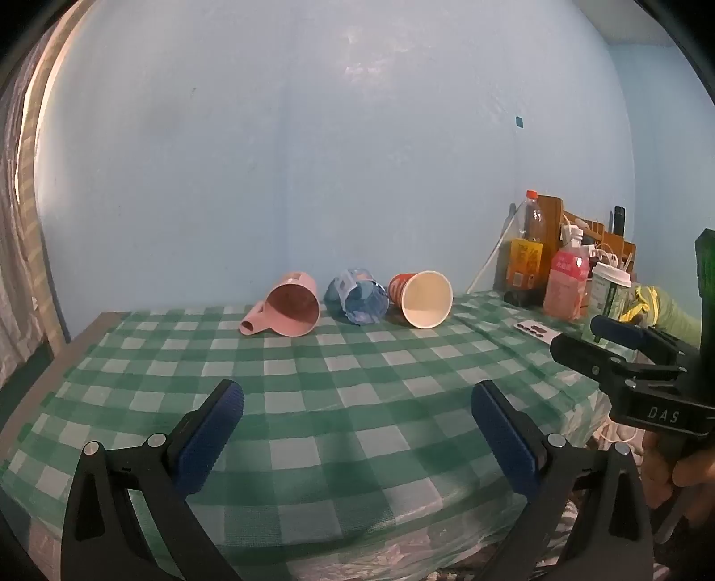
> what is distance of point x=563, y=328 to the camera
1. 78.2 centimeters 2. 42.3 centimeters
2. 42.3 centimeters
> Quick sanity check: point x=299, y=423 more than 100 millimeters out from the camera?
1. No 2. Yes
2. Yes
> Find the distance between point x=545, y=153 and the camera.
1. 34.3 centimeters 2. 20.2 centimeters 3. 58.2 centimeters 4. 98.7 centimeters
3. 58.2 centimeters
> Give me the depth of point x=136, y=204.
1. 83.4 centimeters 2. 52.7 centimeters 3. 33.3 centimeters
3. 33.3 centimeters
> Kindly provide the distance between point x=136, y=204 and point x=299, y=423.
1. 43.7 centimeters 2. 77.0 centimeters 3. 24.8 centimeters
1. 43.7 centimeters
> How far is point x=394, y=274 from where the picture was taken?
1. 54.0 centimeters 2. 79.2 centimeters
1. 54.0 centimeters
